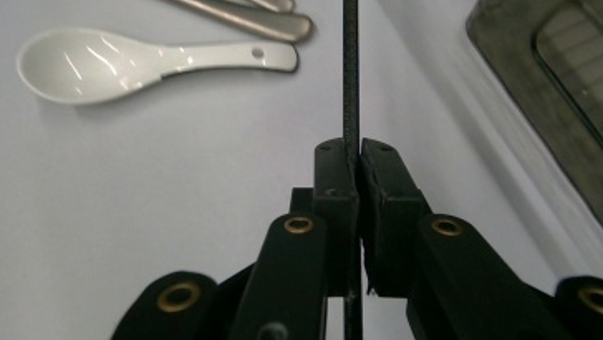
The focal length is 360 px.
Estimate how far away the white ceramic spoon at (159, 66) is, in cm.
17.5
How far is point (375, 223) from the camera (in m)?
0.076
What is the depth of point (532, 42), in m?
0.148
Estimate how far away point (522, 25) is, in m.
0.149
